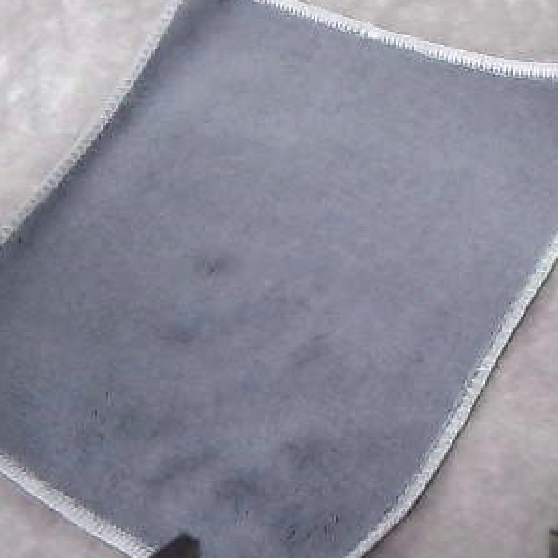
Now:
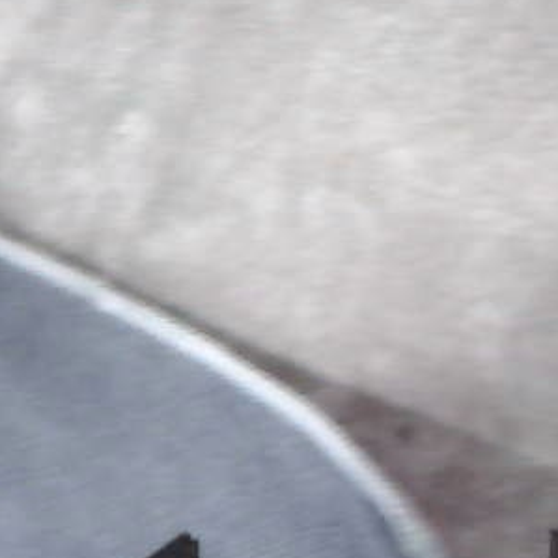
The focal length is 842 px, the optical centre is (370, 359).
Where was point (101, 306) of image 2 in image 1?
[362, 40]
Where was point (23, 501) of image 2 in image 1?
[295, 132]
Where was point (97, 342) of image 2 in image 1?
[359, 56]
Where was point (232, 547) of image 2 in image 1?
[457, 139]
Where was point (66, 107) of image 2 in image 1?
out of view
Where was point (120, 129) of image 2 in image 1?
out of view
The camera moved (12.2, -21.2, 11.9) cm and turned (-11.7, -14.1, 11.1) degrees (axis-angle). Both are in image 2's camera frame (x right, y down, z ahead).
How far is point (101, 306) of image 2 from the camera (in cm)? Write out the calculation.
In image 1: (362, 40)
Lens distortion: small
With the camera's turn undone = (362, 40) rotated by (11.7, 14.1, -11.1) degrees = (494, -198)
Parallax in y = -198 - 306 = -504 px
Pixels from centre = -198 - 359 = -557 px
Depth = (focal length · move down - pixels from centre · move ahead) / parallax = (842 · (-21.2) - (-557) · 11.9) / (-504) = (-17850.4 - (-6628.3)) / (-504) = -11222.1 / (-504) = 22.3 cm
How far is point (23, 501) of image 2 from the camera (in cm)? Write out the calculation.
In image 1: (295, 132)
Lens distortion: small
With the camera's turn undone = (295, 132) rotated by (11.7, 14.1, -11.1) degrees = (441, -66)
Parallax in y = -66 - 501 = -567 px
Pixels from centre = -66 - 359 = -425 px
Depth = (focal length · move down - pixels from centre · move ahead) / parallax = (842 · (-21.2) - (-425) · 11.9) / (-567) = (-17850.4 - (-5057.5)) / (-567) = -12792.9 / (-567) = 22.6 cm
